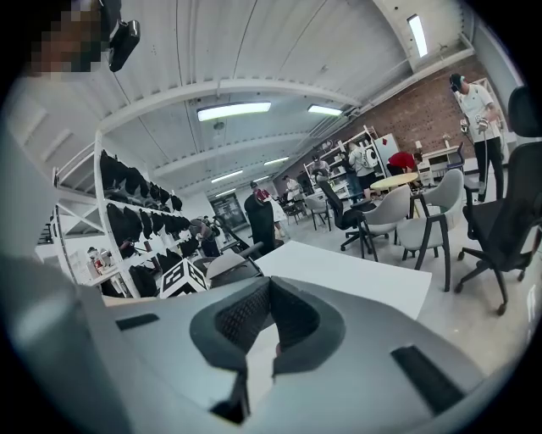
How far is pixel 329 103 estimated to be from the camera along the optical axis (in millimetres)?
2555

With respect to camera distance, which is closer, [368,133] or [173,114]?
[173,114]

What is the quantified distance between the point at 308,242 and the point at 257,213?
4.713ft

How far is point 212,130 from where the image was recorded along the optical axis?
7.411 feet

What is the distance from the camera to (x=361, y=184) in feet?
9.31

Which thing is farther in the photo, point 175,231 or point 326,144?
point 326,144

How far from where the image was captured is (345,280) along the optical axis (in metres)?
0.27

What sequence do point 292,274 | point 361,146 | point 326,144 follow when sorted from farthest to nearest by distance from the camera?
point 326,144
point 361,146
point 292,274

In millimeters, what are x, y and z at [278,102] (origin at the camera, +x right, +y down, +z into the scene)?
(152, -2297, 2114)

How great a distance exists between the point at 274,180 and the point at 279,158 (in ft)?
2.99

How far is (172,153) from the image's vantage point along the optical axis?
226.7 centimetres

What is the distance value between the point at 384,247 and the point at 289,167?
4.73 meters

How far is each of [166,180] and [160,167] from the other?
713 mm

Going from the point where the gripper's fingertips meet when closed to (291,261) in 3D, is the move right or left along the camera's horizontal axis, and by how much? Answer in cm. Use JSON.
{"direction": "right", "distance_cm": 9.0}

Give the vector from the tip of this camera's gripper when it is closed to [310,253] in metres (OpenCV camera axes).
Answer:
(0.163, 0.099, 0.375)

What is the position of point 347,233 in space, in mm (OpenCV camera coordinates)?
(1213, 299, 1830)

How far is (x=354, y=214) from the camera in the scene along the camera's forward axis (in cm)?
140.3

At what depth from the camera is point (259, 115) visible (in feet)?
7.79

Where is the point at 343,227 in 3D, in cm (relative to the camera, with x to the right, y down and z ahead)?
(92.2, 16.5, 149.2)

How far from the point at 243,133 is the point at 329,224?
290.7cm

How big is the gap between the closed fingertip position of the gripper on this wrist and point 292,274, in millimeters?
337

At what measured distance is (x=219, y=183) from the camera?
4.36 m

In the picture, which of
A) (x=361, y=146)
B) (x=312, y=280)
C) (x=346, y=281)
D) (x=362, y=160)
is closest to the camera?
(x=346, y=281)

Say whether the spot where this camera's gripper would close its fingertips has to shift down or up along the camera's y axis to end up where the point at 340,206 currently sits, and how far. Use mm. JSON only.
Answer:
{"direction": "up", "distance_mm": 159}

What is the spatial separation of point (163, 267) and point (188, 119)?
226.5 cm

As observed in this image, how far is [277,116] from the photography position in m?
2.62

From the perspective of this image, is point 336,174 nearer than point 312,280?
No
